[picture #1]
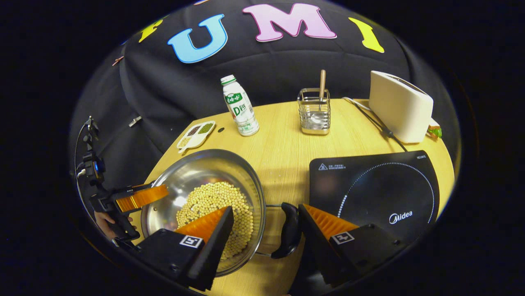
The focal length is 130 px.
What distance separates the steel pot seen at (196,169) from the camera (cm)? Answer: 27.5
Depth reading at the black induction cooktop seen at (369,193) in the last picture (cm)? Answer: 12.7
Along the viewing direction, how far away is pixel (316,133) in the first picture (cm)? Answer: 30.7
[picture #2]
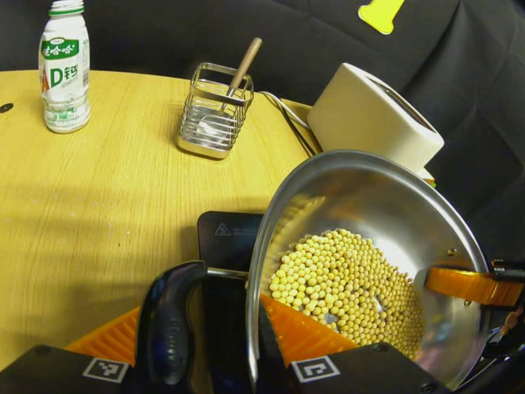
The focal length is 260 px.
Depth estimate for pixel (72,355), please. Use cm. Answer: 5.3
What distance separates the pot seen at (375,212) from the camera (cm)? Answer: 25.5
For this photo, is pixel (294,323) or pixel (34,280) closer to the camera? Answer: pixel (294,323)
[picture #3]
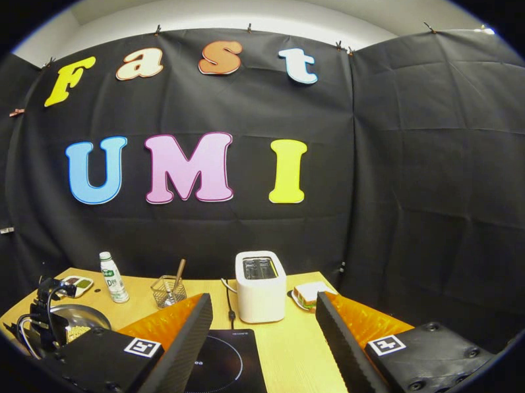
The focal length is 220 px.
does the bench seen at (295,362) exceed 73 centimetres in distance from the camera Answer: Nope.
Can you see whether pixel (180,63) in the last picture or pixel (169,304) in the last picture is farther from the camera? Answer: pixel (180,63) in the last picture
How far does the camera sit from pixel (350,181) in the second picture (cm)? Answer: 22.7
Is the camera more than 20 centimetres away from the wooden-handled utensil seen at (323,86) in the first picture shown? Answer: Yep.
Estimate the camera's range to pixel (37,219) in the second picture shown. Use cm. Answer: 17.6
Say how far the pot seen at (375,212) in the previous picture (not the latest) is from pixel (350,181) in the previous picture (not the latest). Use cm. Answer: 6.0
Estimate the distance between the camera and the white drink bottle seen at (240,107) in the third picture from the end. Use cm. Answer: 33.3
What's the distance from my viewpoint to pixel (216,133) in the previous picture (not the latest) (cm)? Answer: 30.4
